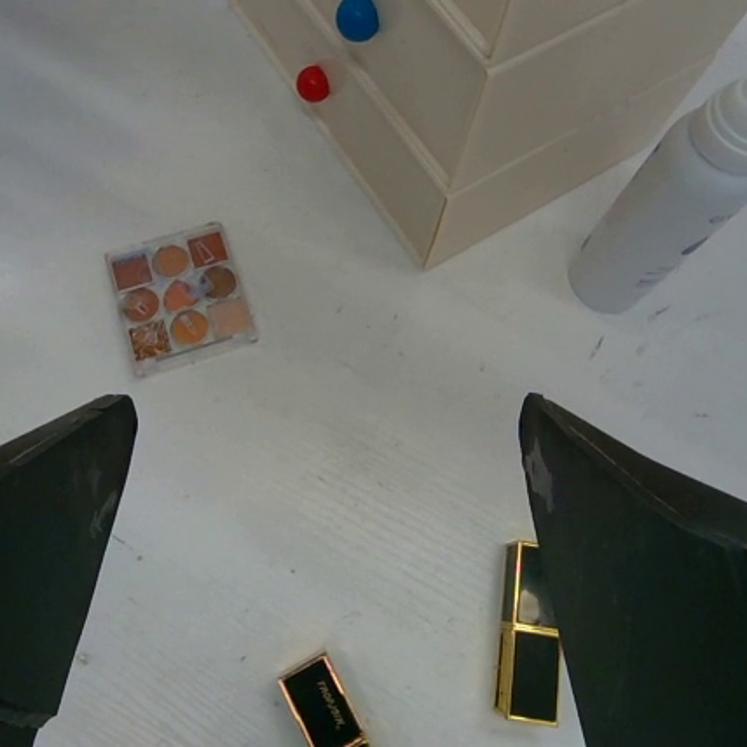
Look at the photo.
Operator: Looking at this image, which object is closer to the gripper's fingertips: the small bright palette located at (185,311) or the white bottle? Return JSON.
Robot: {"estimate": "white bottle"}
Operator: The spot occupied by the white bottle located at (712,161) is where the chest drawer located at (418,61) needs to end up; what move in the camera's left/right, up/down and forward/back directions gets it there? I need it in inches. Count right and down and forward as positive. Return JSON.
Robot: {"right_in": 4, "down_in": 2, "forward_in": -1}
